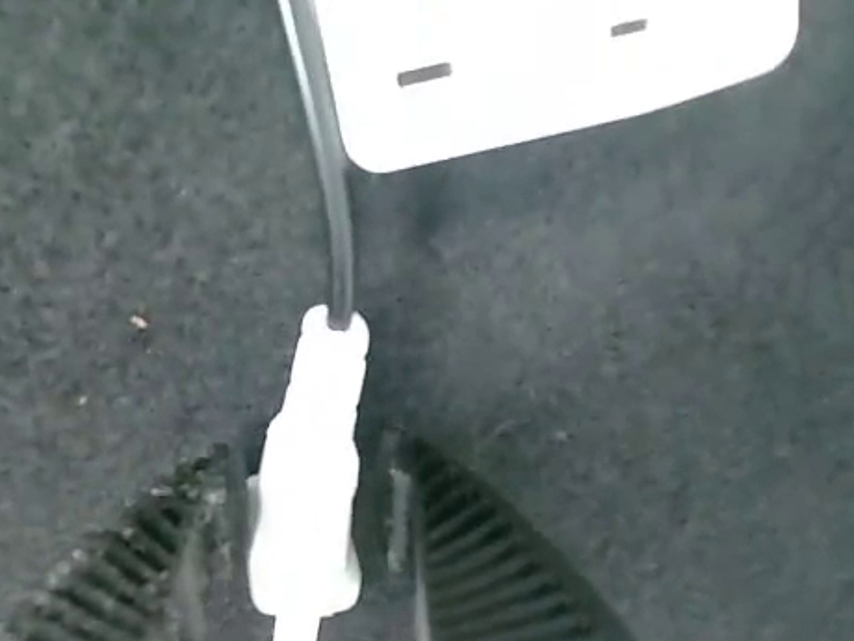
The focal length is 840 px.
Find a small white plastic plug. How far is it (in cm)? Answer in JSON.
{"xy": [307, 517], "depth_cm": 11.7}
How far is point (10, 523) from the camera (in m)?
0.130
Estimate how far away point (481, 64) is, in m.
0.097
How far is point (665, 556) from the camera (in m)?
0.137
